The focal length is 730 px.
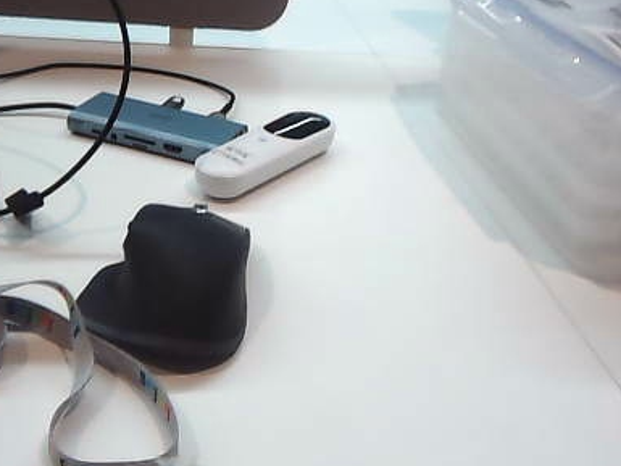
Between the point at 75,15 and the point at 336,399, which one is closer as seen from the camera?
the point at 336,399

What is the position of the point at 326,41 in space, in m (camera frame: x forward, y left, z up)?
(0.788, -0.018, 0.208)

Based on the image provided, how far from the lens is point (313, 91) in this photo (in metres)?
0.653

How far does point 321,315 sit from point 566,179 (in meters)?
0.177

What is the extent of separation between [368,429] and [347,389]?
0.023 metres

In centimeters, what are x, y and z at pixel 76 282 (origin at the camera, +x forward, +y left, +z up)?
(37.3, 12.1, -2.6)

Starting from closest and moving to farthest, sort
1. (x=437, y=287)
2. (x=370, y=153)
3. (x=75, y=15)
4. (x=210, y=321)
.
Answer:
(x=210, y=321), (x=437, y=287), (x=370, y=153), (x=75, y=15)

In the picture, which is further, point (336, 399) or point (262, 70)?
point (262, 70)

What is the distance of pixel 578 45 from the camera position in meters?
0.456

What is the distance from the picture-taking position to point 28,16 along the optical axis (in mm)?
667

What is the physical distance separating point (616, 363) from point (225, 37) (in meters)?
0.516

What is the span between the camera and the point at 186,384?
32.4cm

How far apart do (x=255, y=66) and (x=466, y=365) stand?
0.415 m

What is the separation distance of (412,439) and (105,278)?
0.166 metres

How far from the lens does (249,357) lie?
0.344 metres

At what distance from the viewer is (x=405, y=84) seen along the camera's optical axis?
694mm

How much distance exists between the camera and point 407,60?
2.485ft

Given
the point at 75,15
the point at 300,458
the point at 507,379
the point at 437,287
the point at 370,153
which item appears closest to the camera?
the point at 300,458

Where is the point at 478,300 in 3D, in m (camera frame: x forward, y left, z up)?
(0.410, -0.090, -0.036)

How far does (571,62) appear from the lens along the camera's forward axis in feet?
1.454

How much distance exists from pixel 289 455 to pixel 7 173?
0.277 metres

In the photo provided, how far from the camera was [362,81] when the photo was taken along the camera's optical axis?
68.9 centimetres

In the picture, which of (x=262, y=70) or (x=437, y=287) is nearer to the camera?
(x=437, y=287)
